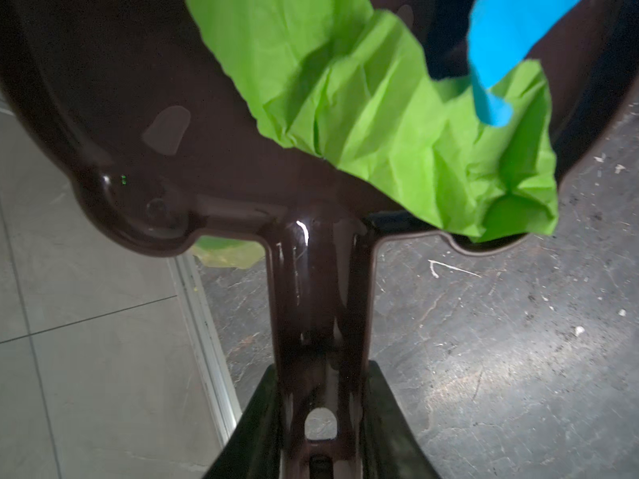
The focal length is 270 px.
**So how far away from us is the point at (x=404, y=149) in this picture? I need it in centimetres.**
~6.0 centimetres

**Compare the depth of the point at (x=30, y=365) and the point at (x=232, y=321). Which is farther?**
the point at (x=232, y=321)

**Tell me if the point at (x=452, y=341) is beyond 20 centimetres from the camera.**
yes

**How far from the point at (x=232, y=321) is the point at (x=404, y=149)? I need it in centimetres.**
~43.1 centimetres

**What's the straight distance from the point at (x=30, y=365) over to the point at (x=612, y=382)? I need it in centimetres.**
~66.8 centimetres

**Which has the larger distance to the camera, the point at (x=272, y=416) or the point at (x=612, y=382)?**
the point at (x=612, y=382)

